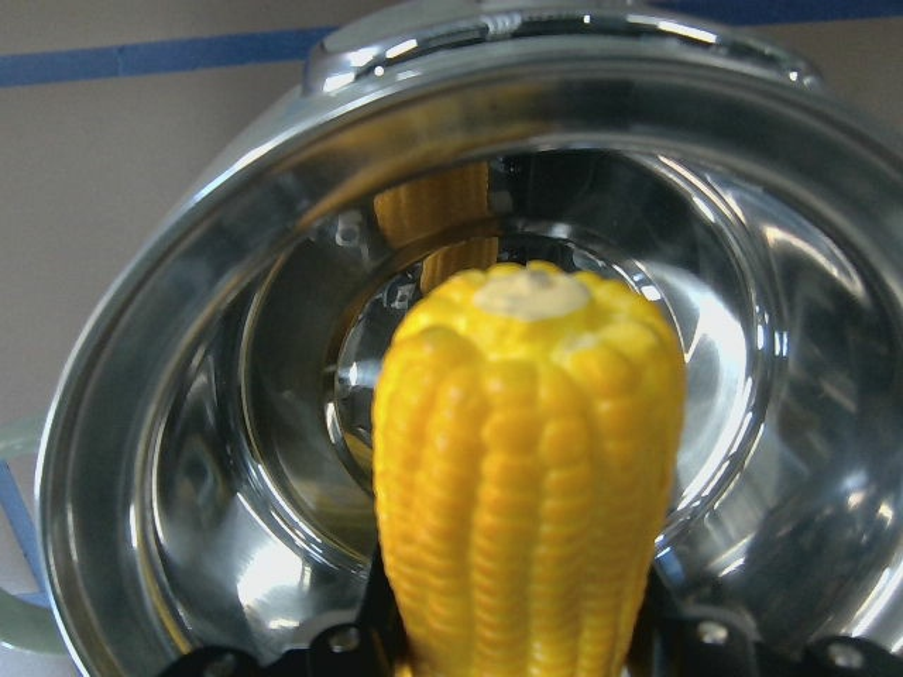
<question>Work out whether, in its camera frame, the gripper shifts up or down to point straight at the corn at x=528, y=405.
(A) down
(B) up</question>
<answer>(B)</answer>
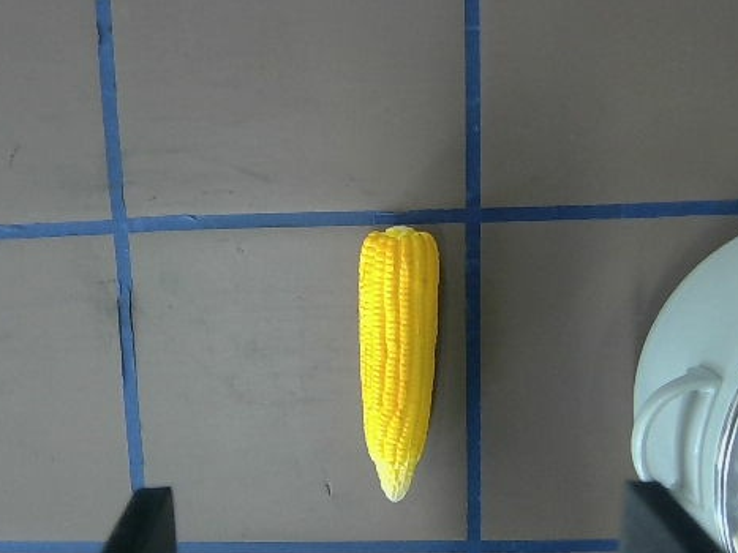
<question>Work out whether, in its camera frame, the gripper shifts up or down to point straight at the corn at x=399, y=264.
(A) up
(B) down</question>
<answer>(A)</answer>
